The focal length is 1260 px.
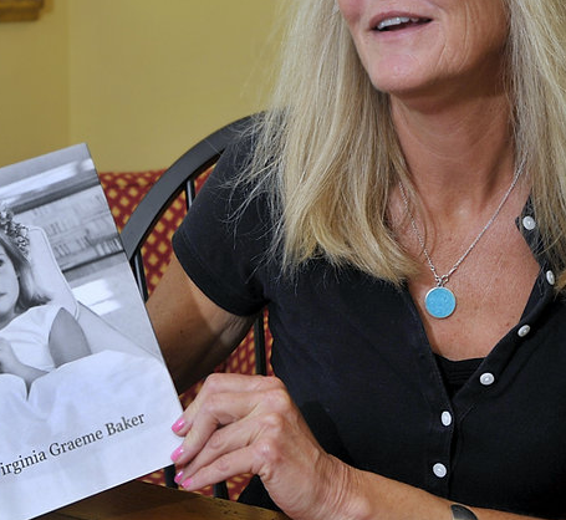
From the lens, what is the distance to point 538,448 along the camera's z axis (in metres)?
1.35

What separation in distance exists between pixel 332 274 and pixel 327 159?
0.13m

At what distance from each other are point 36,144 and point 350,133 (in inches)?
85.4

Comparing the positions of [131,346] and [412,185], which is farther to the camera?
[412,185]

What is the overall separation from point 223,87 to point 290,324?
5.76 ft

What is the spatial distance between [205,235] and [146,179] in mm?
1454

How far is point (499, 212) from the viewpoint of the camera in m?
1.44

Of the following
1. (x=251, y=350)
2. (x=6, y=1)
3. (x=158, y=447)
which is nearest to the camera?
(x=158, y=447)

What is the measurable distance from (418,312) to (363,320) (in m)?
0.06

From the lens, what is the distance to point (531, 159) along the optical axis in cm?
142

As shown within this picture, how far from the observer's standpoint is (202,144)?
1.66m

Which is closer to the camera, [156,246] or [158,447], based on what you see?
[158,447]

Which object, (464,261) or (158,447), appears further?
(464,261)

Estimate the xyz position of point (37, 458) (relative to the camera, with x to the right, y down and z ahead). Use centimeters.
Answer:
(-20, 16, 101)

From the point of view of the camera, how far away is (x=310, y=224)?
1.41m

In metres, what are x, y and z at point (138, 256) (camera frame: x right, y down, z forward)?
(-0.19, 0.00, 1.62)

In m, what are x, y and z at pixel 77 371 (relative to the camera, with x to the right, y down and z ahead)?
(-0.17, 0.09, 1.04)

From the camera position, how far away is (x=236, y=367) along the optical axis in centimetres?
268

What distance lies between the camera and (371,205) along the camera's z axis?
1.43 meters

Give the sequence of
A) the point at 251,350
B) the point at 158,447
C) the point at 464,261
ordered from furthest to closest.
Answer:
the point at 251,350, the point at 464,261, the point at 158,447

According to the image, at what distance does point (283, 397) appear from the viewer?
3.64 ft

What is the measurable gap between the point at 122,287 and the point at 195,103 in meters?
2.18

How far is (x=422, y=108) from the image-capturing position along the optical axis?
139 centimetres
